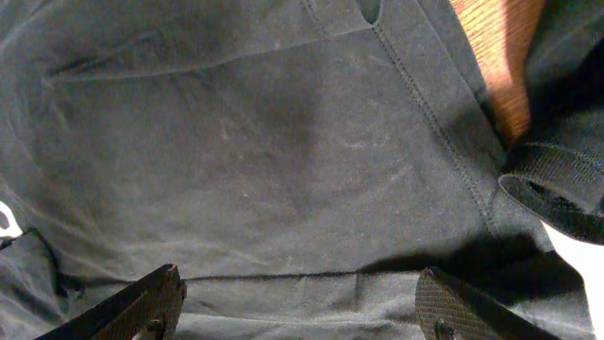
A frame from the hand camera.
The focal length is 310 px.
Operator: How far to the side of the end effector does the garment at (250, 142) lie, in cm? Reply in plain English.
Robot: That's 3.4 cm to the left.
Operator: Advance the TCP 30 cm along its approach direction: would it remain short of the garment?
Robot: No
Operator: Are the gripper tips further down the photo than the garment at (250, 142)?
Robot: Yes.
